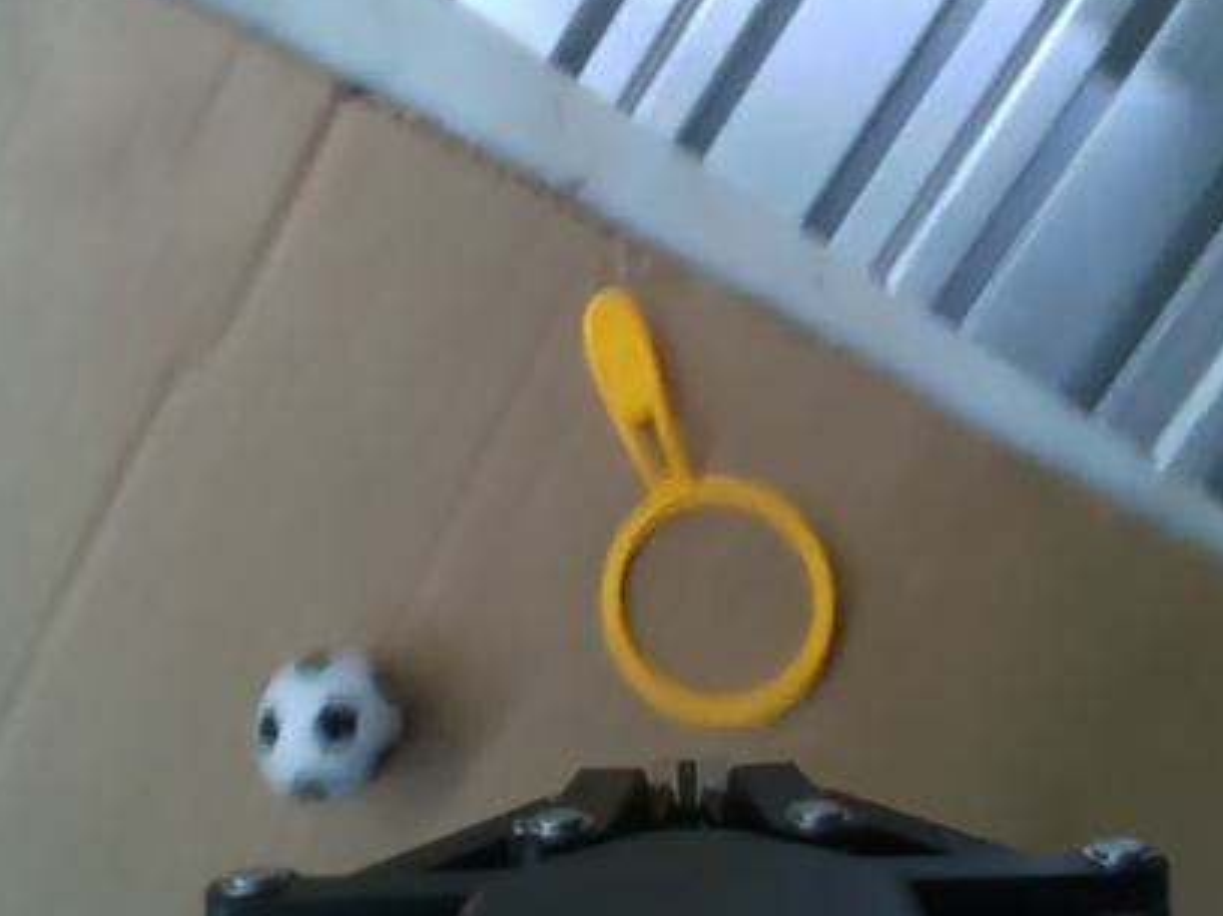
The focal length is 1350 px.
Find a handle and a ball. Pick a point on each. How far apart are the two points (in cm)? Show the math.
Handle: at (620, 349), depth ≈ 34.8 cm
Ball: at (332, 710), depth ≈ 33.1 cm
Difference in the image plane ≈ 11.2 cm
Depth difference = 34.8 − 33.1 = 1.7 cm
Total distance = √(difference in the image plane² + depth difference²) = √(11.2² + 1.7²) = 11.3 cm
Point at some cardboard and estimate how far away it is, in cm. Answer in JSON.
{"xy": [178, 436], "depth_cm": 36.8}
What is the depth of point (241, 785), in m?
0.370
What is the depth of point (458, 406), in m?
0.357
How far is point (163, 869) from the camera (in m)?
0.374
